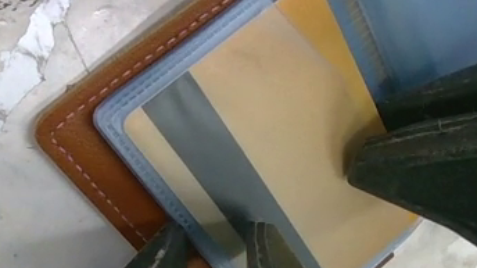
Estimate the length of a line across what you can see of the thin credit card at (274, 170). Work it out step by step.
Actual span ≈ 5.6 cm
Edges: (202, 227), (370, 97)
Span in pixels = √((370 − 202)² + (227 − 97)²) = 212 px
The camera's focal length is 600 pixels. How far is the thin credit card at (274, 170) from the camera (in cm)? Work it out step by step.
Distance = focal length × actual span ÷ span in pixels = 600 × 5.6 ÷ 212 = 15.8 cm
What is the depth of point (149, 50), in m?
0.132
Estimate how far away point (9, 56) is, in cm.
12.0
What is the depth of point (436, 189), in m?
0.144
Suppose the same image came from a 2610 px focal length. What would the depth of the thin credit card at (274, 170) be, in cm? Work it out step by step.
Distance = focal length × actual span ÷ span in pixels = 2610 × 5.6 ÷ 212 = 68.9 cm
